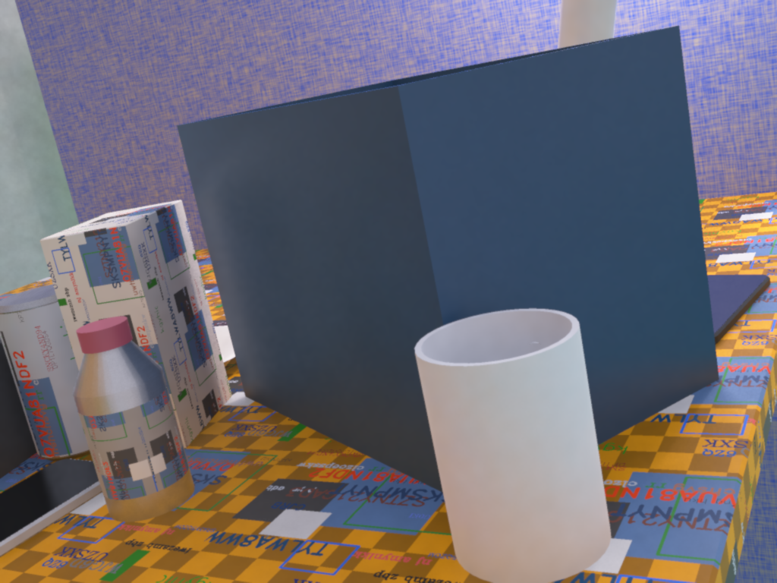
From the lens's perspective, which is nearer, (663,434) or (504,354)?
(504,354)

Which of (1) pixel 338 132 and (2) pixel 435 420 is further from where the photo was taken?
(1) pixel 338 132

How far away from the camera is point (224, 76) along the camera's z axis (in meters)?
1.374

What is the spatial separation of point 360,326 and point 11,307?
0.276 metres

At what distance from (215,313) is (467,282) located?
628 millimetres

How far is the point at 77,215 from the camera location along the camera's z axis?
1623 millimetres

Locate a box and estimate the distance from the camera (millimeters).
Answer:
(152,296), 606 millimeters

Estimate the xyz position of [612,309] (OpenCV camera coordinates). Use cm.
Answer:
(12.7, 1.0, 49.7)

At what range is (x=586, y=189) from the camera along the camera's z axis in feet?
1.563

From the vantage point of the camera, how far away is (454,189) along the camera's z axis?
0.428 meters

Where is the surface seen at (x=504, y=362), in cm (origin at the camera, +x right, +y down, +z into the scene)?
(4.8, 2.9, 35.9)

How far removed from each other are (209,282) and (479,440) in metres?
0.882

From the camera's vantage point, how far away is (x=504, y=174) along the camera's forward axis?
44.4cm

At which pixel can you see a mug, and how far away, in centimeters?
(516,444), 36.8 centimeters

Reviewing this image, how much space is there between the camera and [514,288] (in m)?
0.455

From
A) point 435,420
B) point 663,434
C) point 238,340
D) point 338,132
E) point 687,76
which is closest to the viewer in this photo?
point 435,420

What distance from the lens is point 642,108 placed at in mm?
494

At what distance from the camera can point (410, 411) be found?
0.486 m

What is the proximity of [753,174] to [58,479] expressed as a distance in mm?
854
